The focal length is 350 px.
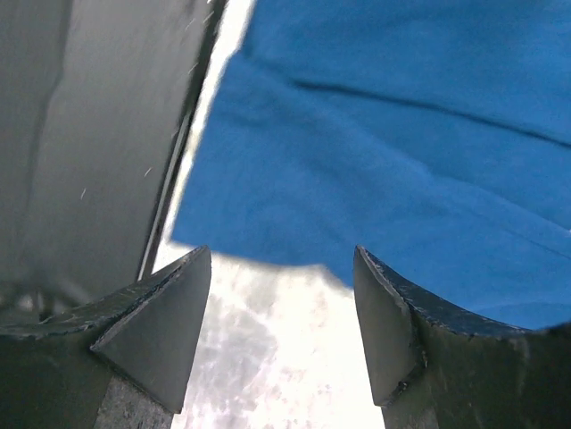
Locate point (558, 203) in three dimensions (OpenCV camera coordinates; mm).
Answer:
(182, -6, 238)

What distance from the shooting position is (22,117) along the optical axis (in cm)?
18.0

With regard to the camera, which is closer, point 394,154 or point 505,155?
point 394,154

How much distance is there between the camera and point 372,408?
9.74 inches

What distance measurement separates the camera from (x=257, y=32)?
0.189 metres

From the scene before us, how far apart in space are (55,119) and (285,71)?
0.125 metres

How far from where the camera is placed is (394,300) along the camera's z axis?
8.9cm

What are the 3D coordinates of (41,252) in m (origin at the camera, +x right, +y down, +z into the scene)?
(-0.139, 0.022, 0.192)

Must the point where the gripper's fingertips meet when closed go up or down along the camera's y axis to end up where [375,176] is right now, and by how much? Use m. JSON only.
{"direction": "up", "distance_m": 0.040}

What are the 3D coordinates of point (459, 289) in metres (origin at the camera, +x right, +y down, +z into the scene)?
(0.112, 0.051, 0.234)

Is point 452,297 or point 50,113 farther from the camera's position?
point 452,297

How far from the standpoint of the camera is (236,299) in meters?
0.218

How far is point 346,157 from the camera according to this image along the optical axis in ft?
0.674

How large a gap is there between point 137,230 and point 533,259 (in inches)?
10.24

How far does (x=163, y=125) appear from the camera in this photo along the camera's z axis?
19.4cm

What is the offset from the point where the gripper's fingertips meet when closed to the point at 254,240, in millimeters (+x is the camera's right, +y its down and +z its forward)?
(-18, -2, 62)

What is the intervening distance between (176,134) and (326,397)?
0.647 ft

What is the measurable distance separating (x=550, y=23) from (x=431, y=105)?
9.6cm

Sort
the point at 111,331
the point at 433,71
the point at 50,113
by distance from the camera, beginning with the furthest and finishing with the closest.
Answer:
the point at 433,71, the point at 50,113, the point at 111,331

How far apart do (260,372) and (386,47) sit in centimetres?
21.7

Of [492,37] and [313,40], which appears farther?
[492,37]

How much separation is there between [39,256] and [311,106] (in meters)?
0.173

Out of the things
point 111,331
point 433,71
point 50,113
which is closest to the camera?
point 111,331

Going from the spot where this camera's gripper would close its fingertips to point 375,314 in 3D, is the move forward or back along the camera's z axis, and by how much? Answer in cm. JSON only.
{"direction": "back", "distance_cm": 4.1}

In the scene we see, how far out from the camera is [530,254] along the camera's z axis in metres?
0.240

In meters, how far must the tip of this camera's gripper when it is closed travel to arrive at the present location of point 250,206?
0.064

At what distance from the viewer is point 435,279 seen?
231 mm
